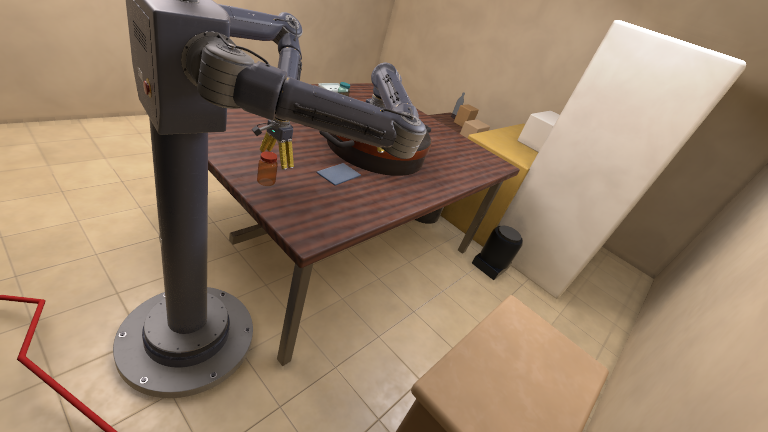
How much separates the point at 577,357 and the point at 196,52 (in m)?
1.37

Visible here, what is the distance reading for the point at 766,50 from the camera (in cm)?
243.8

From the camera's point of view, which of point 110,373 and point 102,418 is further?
point 110,373

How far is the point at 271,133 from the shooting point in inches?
53.60

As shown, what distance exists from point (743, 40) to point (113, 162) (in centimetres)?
431.6

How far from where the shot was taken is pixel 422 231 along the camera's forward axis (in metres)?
2.83

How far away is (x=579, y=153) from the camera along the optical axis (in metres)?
2.26

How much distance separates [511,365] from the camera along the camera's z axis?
1090 millimetres

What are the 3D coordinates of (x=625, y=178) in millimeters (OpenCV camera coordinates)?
(1389, -216, 2130)

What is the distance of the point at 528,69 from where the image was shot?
136.46 inches

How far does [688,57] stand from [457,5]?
8.179ft

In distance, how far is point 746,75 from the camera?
2.53 meters

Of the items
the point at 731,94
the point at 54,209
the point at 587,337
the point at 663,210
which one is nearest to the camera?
the point at 54,209

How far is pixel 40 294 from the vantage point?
1.63 m

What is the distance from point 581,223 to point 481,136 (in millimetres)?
918

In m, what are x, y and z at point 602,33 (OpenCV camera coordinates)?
(1.777, -1.484, 3.011)

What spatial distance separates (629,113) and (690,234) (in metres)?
1.61

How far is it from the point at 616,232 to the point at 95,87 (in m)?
4.40

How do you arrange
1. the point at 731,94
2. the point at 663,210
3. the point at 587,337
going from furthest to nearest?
the point at 663,210 → the point at 731,94 → the point at 587,337

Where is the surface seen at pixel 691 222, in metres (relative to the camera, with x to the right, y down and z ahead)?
(2.441, 0.052, 2.940)

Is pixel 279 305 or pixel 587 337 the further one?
pixel 587 337

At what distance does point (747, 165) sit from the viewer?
2.64 meters
